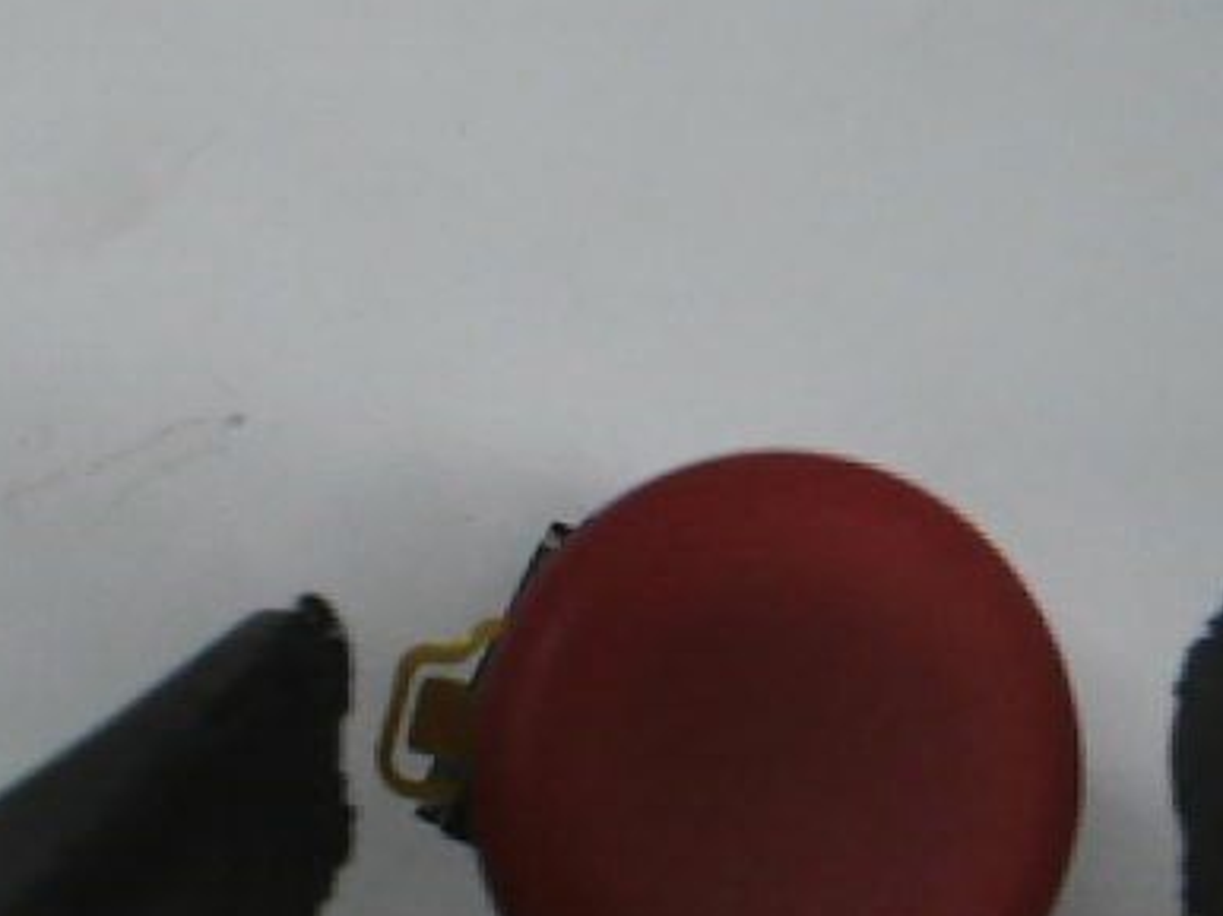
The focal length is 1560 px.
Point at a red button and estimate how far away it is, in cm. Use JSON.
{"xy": [774, 797], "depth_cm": 9.5}
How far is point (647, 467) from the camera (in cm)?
17.7
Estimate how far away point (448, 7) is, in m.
0.186
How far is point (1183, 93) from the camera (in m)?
0.200
